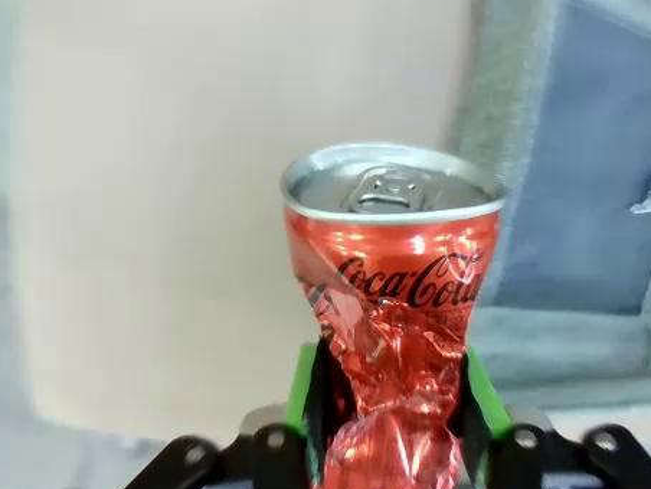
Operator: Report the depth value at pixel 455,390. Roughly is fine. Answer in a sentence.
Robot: The range from the camera to pixel 455,390 is 13 cm.
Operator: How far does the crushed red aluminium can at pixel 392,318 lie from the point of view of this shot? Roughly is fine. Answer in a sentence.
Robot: The picture puts the crushed red aluminium can at pixel 392,318 at a depth of 12 cm.
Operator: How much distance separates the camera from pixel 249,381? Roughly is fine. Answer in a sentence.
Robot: Relative to the camera, pixel 249,381 sits at a depth of 36 cm.
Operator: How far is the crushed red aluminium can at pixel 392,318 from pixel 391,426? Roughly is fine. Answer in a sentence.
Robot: Going straight from the crushed red aluminium can at pixel 392,318 to pixel 391,426 covers 3 cm.
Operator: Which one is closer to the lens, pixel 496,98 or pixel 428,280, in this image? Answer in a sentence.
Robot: For pixel 496,98 versus pixel 428,280, closer to the camera is pixel 428,280.
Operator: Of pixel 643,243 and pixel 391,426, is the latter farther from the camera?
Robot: No.
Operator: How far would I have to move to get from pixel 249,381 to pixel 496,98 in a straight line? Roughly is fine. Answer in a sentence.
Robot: The distance from pixel 249,381 to pixel 496,98 is 24 cm.
